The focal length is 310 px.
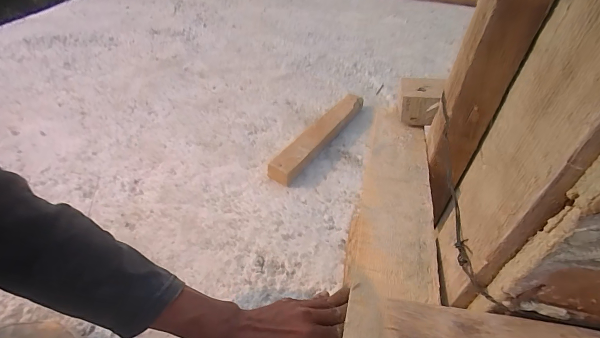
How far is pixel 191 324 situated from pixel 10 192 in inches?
8.43

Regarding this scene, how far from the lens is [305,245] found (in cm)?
53.9

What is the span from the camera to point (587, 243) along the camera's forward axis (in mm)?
123

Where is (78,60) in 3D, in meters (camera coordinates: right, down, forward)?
(-0.728, -0.356, 1.032)

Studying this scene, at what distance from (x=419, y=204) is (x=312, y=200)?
0.366 metres

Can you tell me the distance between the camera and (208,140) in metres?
0.750

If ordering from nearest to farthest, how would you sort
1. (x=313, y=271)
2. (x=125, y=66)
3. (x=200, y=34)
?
(x=313, y=271) → (x=125, y=66) → (x=200, y=34)

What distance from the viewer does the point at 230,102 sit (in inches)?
34.58

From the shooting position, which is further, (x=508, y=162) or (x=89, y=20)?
(x=89, y=20)

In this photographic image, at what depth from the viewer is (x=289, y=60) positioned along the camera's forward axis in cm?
109.8

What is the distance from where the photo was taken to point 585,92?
4.55 inches

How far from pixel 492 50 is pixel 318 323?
0.325m

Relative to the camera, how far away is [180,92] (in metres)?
0.908

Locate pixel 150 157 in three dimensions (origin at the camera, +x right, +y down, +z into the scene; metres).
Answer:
(-0.334, -0.025, 0.701)

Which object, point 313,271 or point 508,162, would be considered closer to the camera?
point 508,162

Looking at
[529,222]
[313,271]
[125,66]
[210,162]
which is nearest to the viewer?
[529,222]

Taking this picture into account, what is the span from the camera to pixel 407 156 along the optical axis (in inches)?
12.47

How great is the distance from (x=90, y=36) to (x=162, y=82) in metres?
0.493

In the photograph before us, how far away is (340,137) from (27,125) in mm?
764

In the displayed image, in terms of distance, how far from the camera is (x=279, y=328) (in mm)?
350

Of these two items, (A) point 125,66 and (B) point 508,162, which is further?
(A) point 125,66

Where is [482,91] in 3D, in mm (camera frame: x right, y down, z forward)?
(150, -63, 257)

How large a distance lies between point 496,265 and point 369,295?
0.074m
